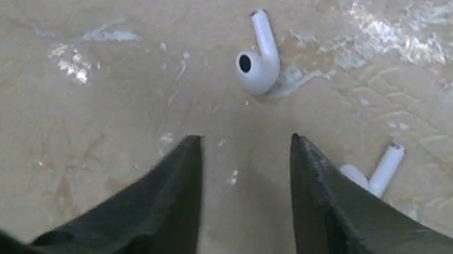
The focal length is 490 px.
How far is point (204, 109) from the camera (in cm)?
19.2
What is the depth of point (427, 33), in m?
0.179
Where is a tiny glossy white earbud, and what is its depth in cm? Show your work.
Pixel: (258, 70)
Edge pixels: (257, 10), (257, 95)
Span in the image = 95 - 10 = 85 px
Physical span ≈ 3.2 cm
Depth = focal length * physical span / span in the image = 490 * 3.2 / 85 = 18.4 cm
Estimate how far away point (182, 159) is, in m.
0.118
